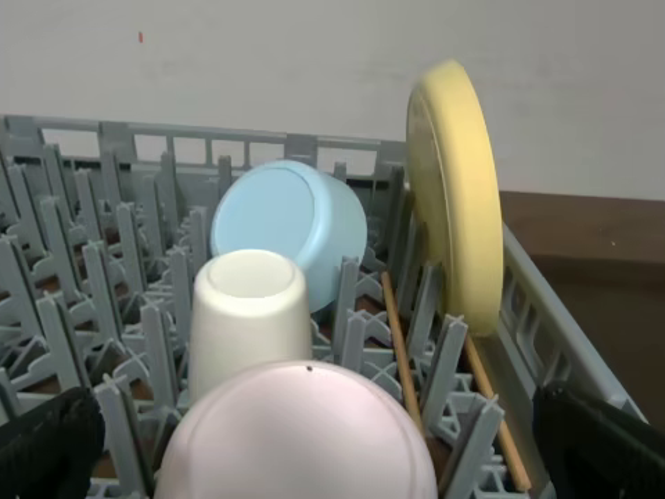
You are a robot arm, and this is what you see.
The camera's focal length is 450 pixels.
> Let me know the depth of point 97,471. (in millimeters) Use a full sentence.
Measured from the camera, point 97,471 is 236 mm away.
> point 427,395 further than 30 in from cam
No.
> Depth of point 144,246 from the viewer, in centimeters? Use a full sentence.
Relative to the camera, point 144,246 sits at a depth of 43.2 cm.
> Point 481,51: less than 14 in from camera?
No.
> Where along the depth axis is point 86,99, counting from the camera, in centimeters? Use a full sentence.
From the viewpoint of this photo, point 86,99 is 54.7 cm away.
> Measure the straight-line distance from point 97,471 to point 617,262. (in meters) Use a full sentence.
Measured point to point, point 97,471 and point 617,262 are 0.506 m apart.
